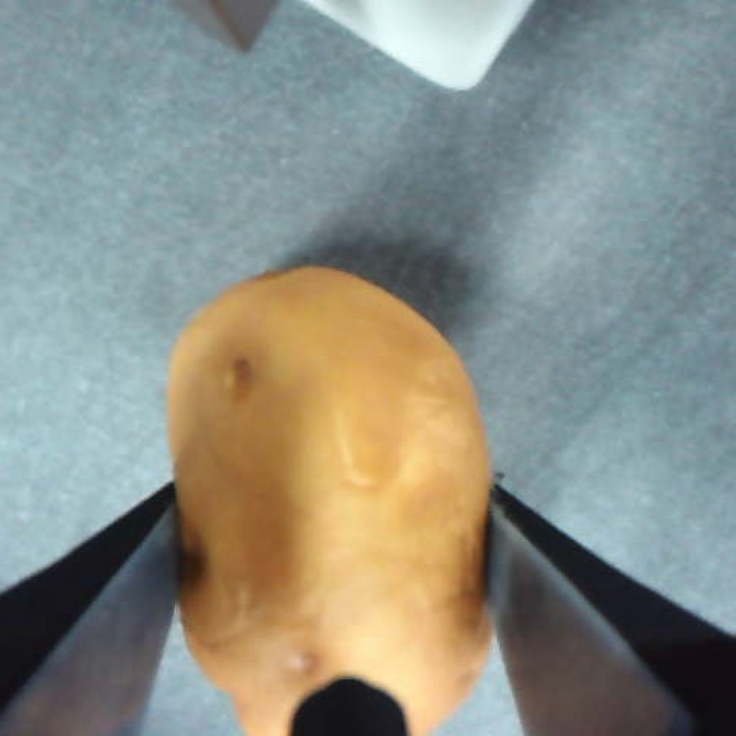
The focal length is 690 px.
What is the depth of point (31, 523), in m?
0.168
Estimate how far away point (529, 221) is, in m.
0.154
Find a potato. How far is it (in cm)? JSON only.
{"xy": [333, 463], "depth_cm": 9.7}
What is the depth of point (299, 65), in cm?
15.1
